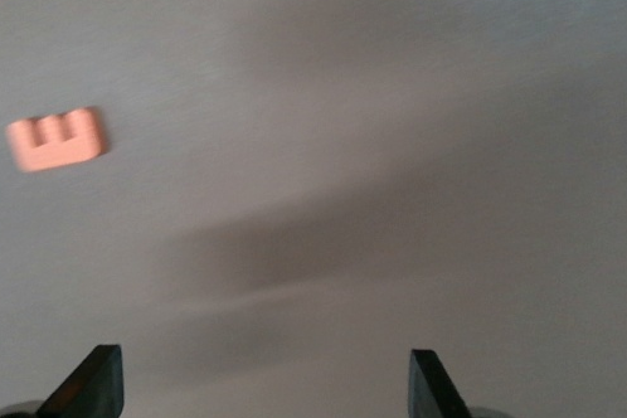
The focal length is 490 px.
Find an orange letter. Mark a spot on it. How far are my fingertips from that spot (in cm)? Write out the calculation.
Where the fingertips would meet: pixel (266, 372), depth ≈ 16.4 cm
Orange letter: pixel (58, 139), depth ≈ 19.1 cm
Forward = object depth - fingertip depth = 19.1 - 16.4 = 2.7 cm
Right of the fingertips ≈ -8.3 cm
Down from the fingertips ≈ -8.1 cm
Distance = √(forward² + right² + down²) = √(2.7² + (-8.3)² + (-8.1)²) = 11.9 cm
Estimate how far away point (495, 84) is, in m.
0.195
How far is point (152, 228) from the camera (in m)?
0.206
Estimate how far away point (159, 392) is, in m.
0.225
